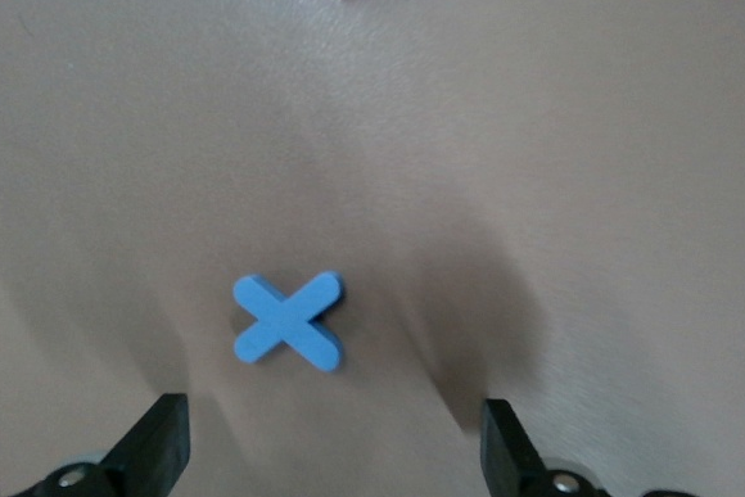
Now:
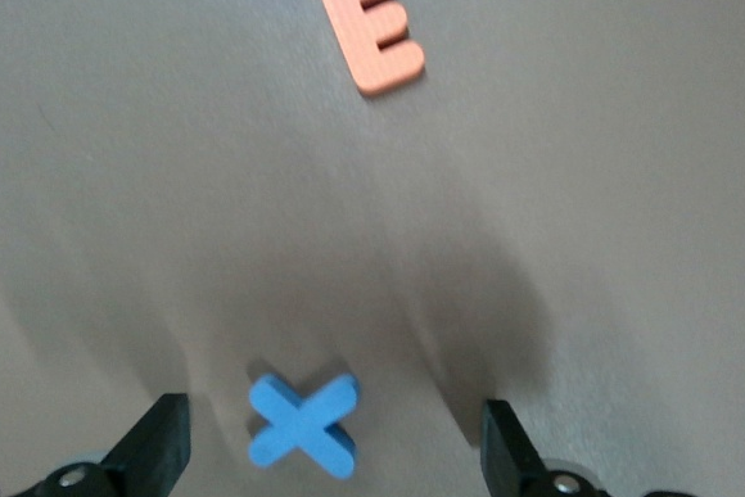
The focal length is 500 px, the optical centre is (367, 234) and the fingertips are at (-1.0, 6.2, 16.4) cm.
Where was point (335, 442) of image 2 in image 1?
[320, 335]
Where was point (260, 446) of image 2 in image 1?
[245, 341]
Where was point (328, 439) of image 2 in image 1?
[312, 332]
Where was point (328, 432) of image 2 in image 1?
[312, 324]
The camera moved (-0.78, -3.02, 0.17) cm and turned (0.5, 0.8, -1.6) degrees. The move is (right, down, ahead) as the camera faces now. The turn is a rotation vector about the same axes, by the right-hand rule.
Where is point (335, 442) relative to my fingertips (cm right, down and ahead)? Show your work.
Match in image 1: (320, 335)
Lens distortion: small
Corrected for the turn = (320, 335) rotated by (-0.5, -0.8, 1.6) degrees = (310, 338)
Disparity in y = 338 - 442 = -104 px
Pixels from centre = 338 - 234 = 104 px
Depth = (focal length × move down - pixels from centre × move ahead) / disparity = (500 × (-3.02) - 104 × 0.17) / (-104) = (-1510 - 17.68) / (-104) = -1527.68 / (-104) = 14.7 cm
Right of the camera = (x - centre x) × depth / focal length = (335 - 367) × 14.7 / 500 = -0.9 cm
Down from the camera = (y - centre y) × depth / focal length = (442 - 234) × 14.7 / 500 = 6.1 cm
Offset = (right, down, depth) - fingertips = (-0.9, 6.1, 14.7) - (-1.0, 6.2, 16.4) = (0.1, -0.1, -1.7) cm
Between the fingers? yes
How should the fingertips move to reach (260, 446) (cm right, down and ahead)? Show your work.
Match in image 1: (245, 341)
Lens distortion: small
Corrected for the turn = (245, 341) rotated by (-0.5, -0.8, 1.6) degrees = (234, 342)
Disparity in y = 342 - 446 = -104 px
Pixels from centre = 342 - 234 = 108 px
Depth = (focal length × move down - pixels from centre × move ahead) / disparity = (500 × (-3.02) - 108 × 0.17) / (-104) = (-1510 - 18.36) / (-104) = -1528.36 / (-104) = 14.7 cm
Right of the camera = (x - centre x) × depth / focal length = (260 - 367) × 14.7 / 500 = -3.1 cm
Down from the camera = (y - centre y) × depth / focal length = (446 - 234) × 14.7 / 500 = 6.2 cm
Offset = (right, down, depth) - fingertips = (-3.1, 6.2, 14.7) - (-1.0, 6.2, 16.4) = (-2.1, 0.0, -1.7) cm
Between the fingers? maybe
